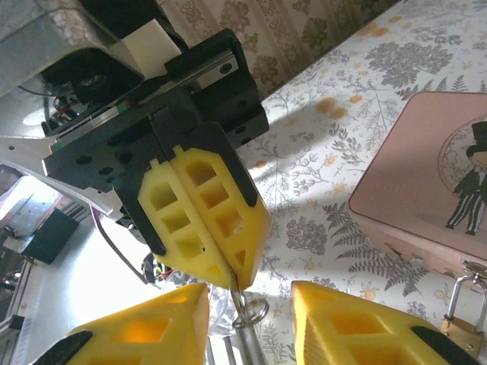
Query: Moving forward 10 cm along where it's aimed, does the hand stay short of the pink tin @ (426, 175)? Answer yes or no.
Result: yes
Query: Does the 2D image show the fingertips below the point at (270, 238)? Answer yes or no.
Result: yes
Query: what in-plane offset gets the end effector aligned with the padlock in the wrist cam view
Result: right 18.9 cm, then down 15.2 cm
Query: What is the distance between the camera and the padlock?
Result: 25.6 cm
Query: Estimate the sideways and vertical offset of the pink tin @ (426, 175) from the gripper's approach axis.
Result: right 17.6 cm, then down 4.3 cm
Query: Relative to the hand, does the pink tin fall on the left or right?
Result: right
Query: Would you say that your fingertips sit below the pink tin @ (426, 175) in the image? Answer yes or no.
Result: yes
